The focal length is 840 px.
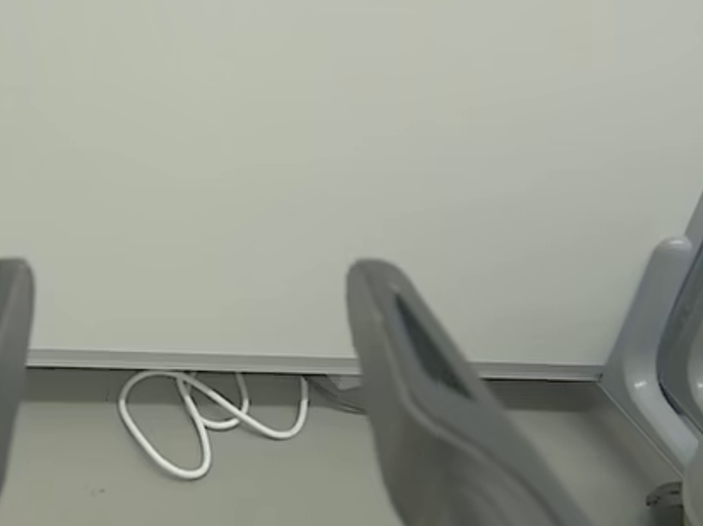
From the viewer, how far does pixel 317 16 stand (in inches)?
26.16

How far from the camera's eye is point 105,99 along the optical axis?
653 mm

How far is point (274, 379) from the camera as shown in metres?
0.92

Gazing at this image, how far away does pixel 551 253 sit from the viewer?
0.85 metres

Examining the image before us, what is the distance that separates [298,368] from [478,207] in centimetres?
23.6

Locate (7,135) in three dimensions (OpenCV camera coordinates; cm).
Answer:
(-28.0, -10.4, 64.7)

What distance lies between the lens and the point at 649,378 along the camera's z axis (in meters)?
0.94

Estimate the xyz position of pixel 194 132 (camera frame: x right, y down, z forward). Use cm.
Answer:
(-13.1, -11.0, 68.9)

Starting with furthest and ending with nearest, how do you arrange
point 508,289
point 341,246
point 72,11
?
point 508,289 > point 341,246 > point 72,11

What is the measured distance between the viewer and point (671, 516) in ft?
2.75

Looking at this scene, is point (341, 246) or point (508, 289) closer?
point (341, 246)

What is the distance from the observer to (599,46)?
743mm

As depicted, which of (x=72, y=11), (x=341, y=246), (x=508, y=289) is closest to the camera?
(x=72, y=11)

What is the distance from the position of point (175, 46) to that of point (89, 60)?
6.9 cm

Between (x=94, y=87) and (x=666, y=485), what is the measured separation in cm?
65.1

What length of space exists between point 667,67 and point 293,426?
486 millimetres

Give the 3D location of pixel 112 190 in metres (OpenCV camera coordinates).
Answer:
(-0.204, -0.062, 0.696)

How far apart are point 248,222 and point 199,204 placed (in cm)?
5.0

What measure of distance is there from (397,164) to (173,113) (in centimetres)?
20.6

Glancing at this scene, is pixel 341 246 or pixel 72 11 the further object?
pixel 341 246

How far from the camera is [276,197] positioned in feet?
2.43

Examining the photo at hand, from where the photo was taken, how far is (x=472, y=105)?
2.434ft
